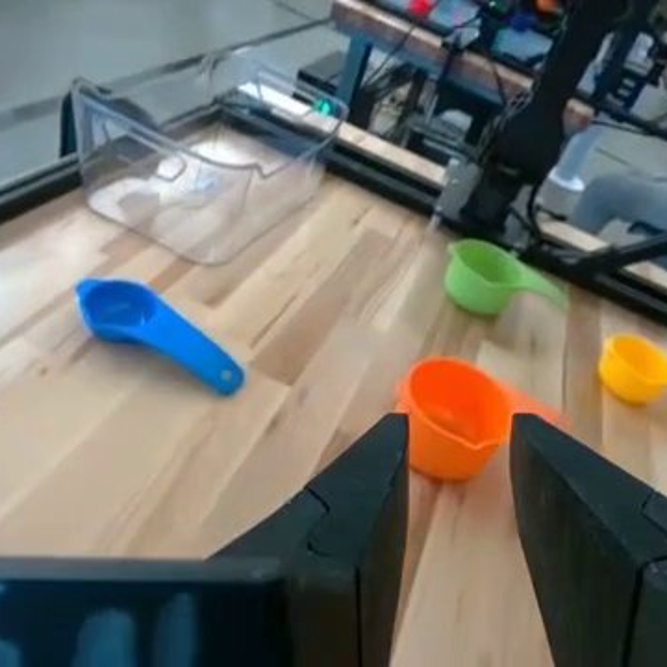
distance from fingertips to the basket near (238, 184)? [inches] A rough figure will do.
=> 17 inches.
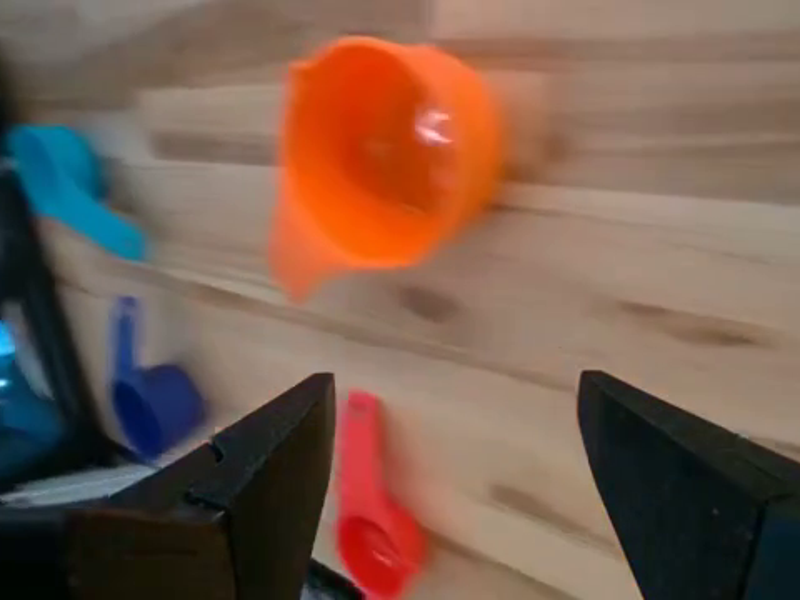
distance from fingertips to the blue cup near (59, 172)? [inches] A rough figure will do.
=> 16 inches.
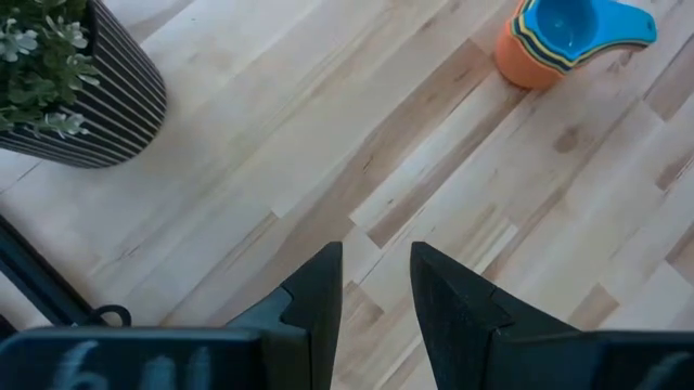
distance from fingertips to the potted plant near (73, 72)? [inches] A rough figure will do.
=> 8 inches.
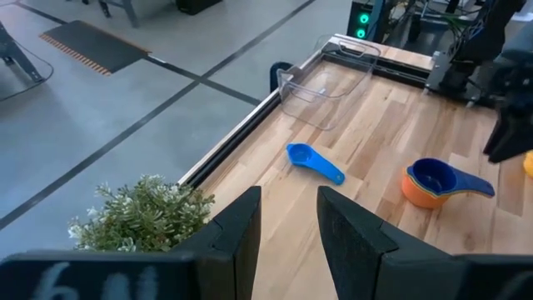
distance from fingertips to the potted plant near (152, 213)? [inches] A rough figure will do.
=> 8 inches.
